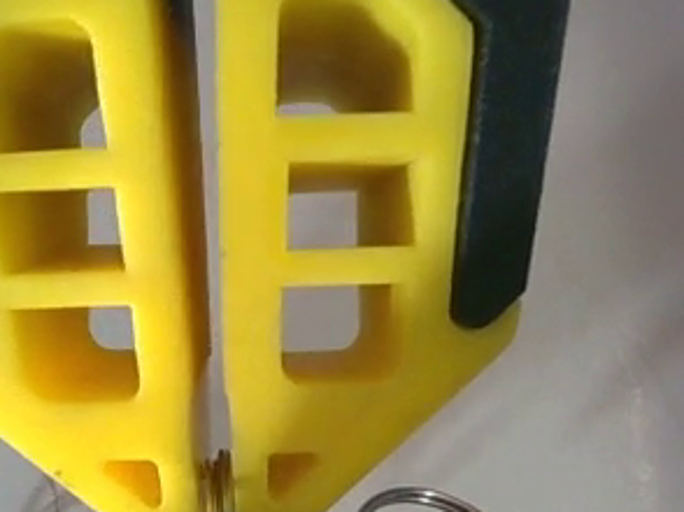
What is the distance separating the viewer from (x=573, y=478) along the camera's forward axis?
0.285m

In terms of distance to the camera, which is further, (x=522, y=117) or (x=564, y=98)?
(x=564, y=98)

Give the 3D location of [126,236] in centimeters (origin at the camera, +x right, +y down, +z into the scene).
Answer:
(-1.8, -0.2, 7.6)

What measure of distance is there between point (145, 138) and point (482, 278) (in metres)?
0.031

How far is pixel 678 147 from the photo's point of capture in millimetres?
345

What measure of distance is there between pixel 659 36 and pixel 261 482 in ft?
1.064

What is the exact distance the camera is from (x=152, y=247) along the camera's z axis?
7.7cm

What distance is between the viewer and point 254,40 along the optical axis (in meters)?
0.071

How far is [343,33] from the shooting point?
0.259ft

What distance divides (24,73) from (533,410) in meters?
0.240

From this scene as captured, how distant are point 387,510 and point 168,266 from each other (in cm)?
20.8

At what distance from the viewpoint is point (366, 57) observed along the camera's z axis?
0.082 meters

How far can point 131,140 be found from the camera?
0.073 metres

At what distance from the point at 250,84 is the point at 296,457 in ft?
0.118

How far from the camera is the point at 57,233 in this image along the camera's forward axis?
84 mm

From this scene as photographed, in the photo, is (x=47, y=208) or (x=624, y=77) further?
(x=624, y=77)

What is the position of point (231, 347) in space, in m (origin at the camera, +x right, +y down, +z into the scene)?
(-0.010, 0.008, 0.080)

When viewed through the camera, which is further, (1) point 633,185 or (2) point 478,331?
(1) point 633,185

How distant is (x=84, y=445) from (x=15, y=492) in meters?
0.190

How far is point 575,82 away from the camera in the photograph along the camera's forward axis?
0.350 meters

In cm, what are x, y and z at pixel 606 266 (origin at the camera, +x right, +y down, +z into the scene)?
(8.6, 0.4, 31.8)
